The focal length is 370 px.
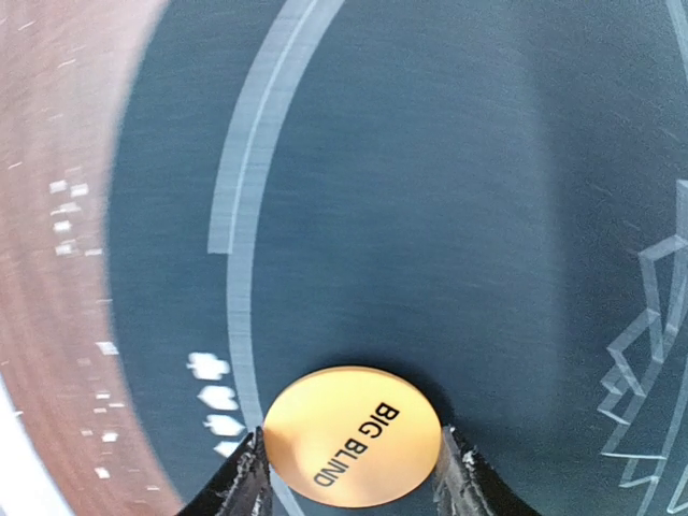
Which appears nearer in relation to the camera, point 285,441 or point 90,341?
point 285,441

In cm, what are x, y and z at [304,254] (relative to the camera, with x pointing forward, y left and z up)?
(9.3, 1.1, 0.0)

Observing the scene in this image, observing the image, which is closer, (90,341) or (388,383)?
(388,383)

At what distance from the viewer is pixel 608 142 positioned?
0.255ft

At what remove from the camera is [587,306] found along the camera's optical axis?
86mm

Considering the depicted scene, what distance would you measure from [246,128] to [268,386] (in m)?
0.07

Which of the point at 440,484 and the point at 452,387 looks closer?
the point at 440,484

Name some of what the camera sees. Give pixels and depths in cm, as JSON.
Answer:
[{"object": "orange disc", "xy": [344, 424], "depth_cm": 8.8}]

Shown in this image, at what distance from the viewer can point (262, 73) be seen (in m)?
0.09

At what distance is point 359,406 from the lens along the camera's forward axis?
88 millimetres

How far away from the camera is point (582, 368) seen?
0.09 m

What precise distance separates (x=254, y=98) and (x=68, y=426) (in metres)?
0.17

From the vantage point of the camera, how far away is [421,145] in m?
0.09

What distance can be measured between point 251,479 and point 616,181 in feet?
0.38

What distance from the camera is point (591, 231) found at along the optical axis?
82mm

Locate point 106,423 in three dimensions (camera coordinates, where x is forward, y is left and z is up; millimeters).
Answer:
(119, 102, -70)

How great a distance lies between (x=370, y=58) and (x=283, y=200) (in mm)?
43

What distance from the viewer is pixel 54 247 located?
4.24 inches
